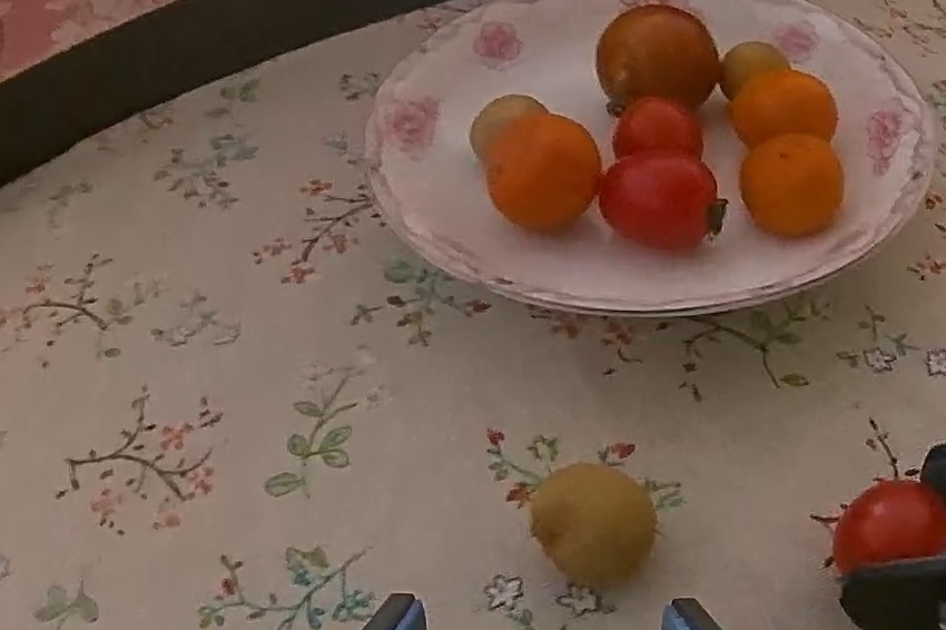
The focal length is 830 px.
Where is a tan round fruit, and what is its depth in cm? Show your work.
Location: (591, 514)
Endpoints: (557, 471), (634, 573)
Span in pixels = sqrt((634 - 557)^2 + (573 - 471)^2) = 128 px
Actual span ≈ 2.9 cm
Depth = focal length * actual span / span in pixels = 830 * 2.9 / 128 = 18.8 cm
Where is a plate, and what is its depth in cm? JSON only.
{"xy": [529, 41], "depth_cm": 29.7}
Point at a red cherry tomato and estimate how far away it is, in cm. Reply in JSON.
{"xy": [894, 519], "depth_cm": 16.9}
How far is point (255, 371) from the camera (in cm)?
24.4
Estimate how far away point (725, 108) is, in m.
0.276
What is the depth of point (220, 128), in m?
0.321
